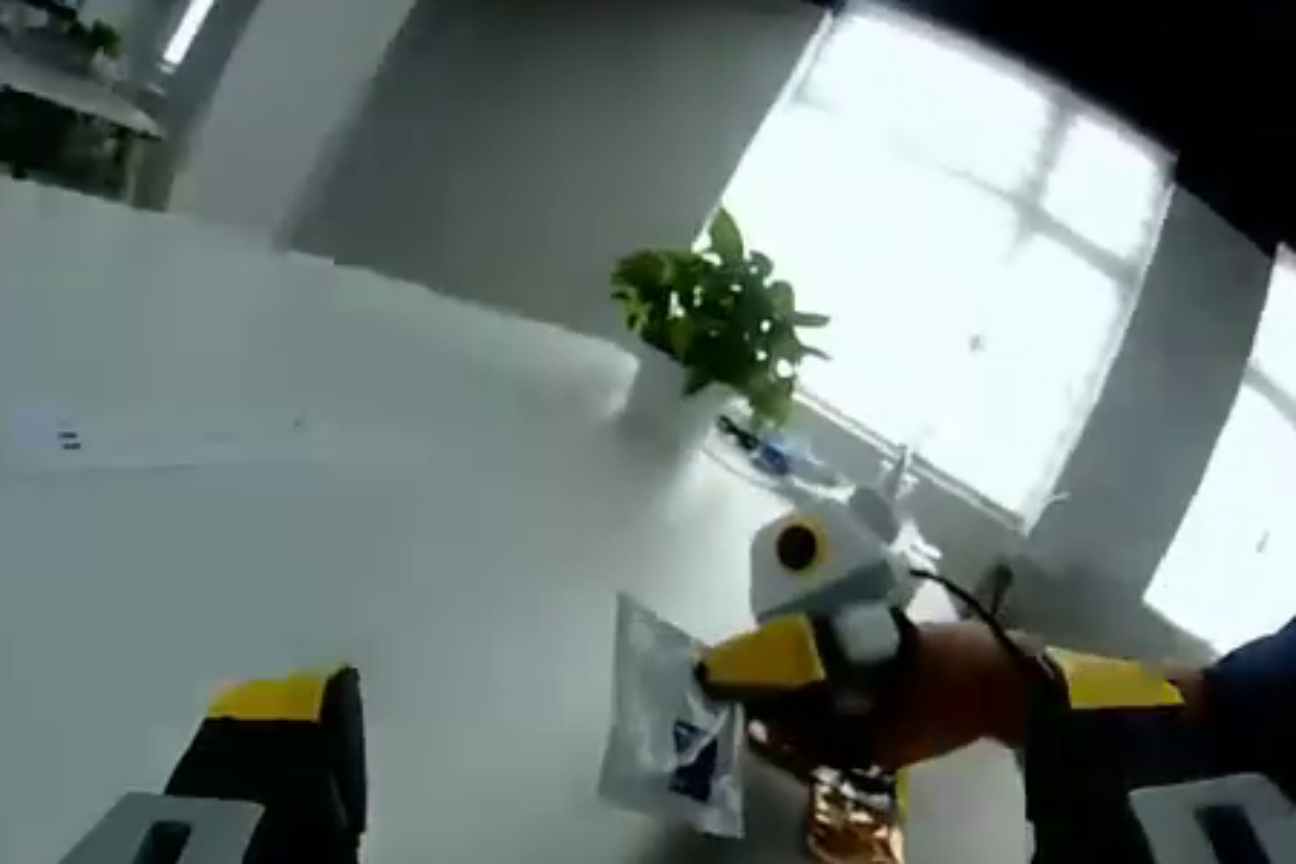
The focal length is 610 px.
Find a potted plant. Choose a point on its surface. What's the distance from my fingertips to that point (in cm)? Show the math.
Where the fingertips would meet: pixel (673, 627), depth ≈ 12.4 cm
Potted plant: pixel (718, 321), depth ≈ 92.1 cm
Forward = object depth − fingertip depth = 92.1 − 12.4 = 79.7 cm
Right of the fingertips ≈ 5.3 cm
Down from the fingertips ≈ -15.7 cm
Total distance = √(forward² + right² + down²) = √(79.7² + 5.3² + (-15.7)²) = 81.4 cm
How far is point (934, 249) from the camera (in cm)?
227.3
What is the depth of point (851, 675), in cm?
20.5
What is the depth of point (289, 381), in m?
0.427
